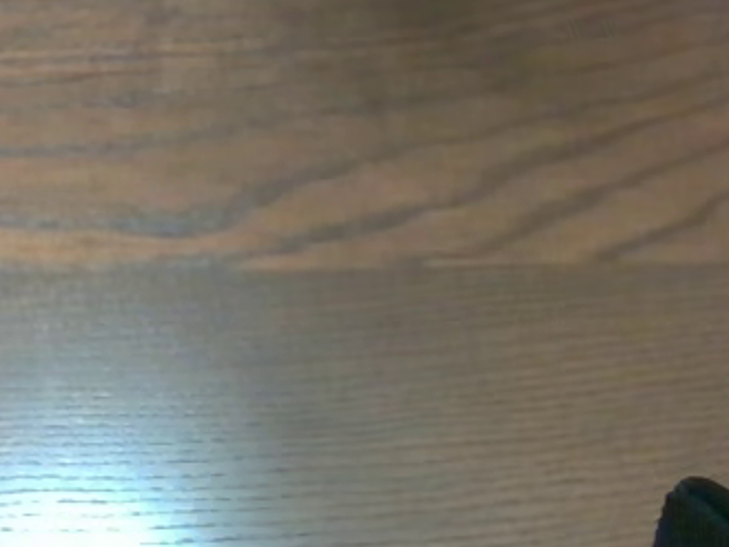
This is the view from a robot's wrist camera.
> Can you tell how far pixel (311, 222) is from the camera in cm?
About 28.3 cm from the camera.
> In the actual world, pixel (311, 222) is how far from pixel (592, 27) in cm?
Just about 13.3 cm.
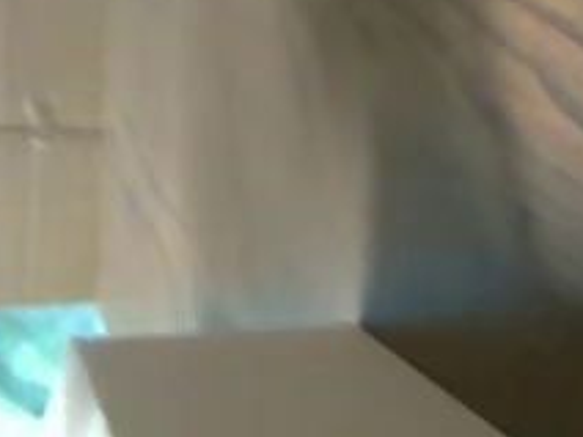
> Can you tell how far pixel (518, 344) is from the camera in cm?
About 23.4 cm from the camera.
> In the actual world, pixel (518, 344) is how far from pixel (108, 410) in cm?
Just about 11.2 cm.
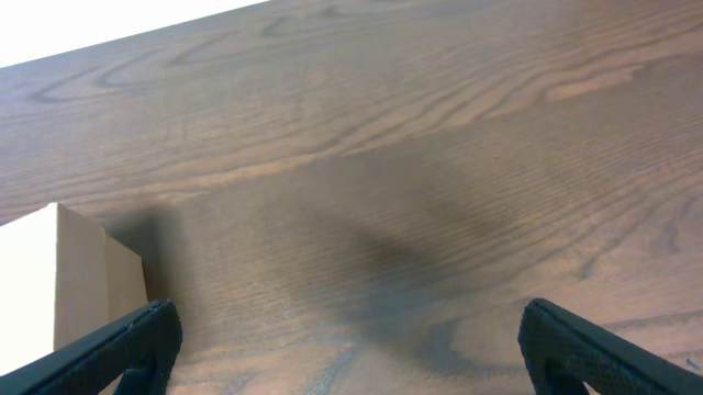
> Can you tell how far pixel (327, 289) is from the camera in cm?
About 29.1 cm from the camera.
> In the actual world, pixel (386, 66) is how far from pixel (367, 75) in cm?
Just about 2.7 cm.
